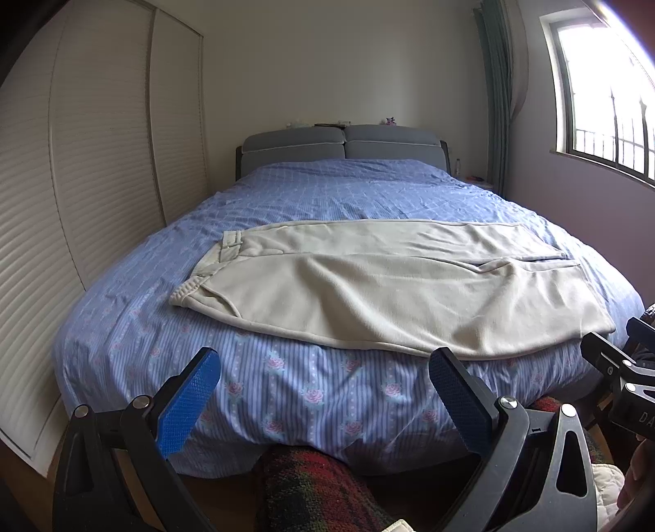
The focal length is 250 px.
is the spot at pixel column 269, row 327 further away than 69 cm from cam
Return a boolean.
false

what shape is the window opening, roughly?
Roughly rectangular

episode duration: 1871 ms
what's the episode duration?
1871 ms

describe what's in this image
A pair of cream pants lies sideways on a bed with a blue striped floral cover, with black gripper jaws in front, a white wardrobe on the left and a bright window on the right.

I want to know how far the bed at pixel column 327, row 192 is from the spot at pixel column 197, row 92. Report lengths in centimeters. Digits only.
211

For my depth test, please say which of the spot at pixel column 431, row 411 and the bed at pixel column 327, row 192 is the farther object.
bed at pixel column 327, row 192

